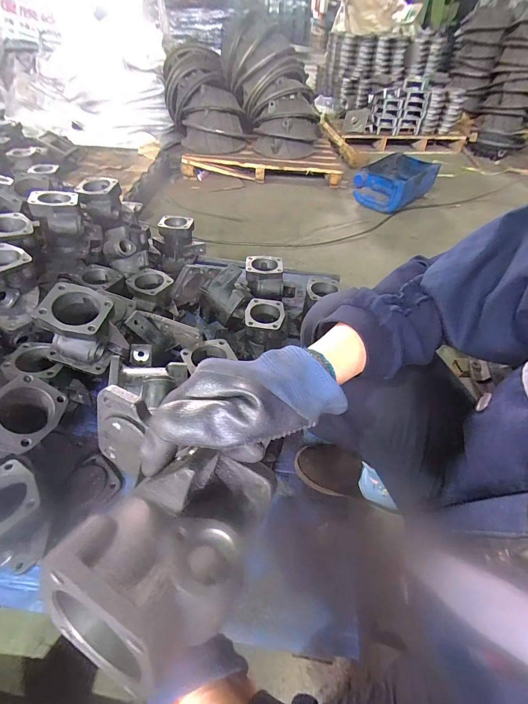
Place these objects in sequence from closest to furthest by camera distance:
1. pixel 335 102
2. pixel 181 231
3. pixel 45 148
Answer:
1. pixel 181 231
2. pixel 45 148
3. pixel 335 102

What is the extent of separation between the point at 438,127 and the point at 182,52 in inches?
61.65

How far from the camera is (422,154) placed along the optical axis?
7.181ft

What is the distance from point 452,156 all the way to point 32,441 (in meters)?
2.640

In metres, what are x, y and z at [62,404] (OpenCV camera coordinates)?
(-0.323, 0.085, 0.517)

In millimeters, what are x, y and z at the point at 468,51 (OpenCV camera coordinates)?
(1157, -1704, 1822)

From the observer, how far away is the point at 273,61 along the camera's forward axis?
1552 mm

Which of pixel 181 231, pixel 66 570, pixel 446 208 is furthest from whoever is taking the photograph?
pixel 446 208

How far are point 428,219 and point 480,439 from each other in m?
1.710

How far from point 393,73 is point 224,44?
1099 millimetres

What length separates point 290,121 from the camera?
5.556 ft

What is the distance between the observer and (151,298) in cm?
80.2

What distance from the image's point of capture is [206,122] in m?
1.701

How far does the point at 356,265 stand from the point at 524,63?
1.832 metres

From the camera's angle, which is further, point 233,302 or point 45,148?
point 45,148

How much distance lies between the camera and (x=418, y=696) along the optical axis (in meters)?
0.305

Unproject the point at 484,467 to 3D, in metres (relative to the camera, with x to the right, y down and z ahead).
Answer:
(0.144, 0.076, 0.211)

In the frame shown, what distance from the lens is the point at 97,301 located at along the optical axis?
577mm

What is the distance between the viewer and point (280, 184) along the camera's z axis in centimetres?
183.5

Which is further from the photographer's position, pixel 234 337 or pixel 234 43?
pixel 234 43

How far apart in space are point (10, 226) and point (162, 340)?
415 millimetres

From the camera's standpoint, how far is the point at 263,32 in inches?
61.14

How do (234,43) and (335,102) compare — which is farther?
(335,102)
